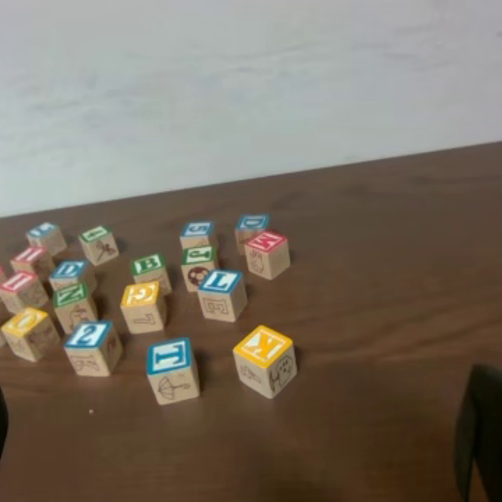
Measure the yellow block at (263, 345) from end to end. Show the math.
Physical size ≈ 2.7 cm
Endpoints: (248, 359), (278, 333)
Size in pixels = sqrt((278 - 248)^2 + (359 - 333)^2) = 40 px
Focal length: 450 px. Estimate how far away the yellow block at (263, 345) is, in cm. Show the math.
Depth = focal length * physical size / size in pixels = 450 * 2.7 / 40 = 30.4 cm
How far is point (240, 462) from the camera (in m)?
0.264
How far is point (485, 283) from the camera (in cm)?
35.7
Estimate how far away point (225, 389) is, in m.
0.312
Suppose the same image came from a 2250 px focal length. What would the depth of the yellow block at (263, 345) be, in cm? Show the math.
Depth = focal length * physical size / size in pixels = 2250 * 2.7 / 40 = 151.9 cm
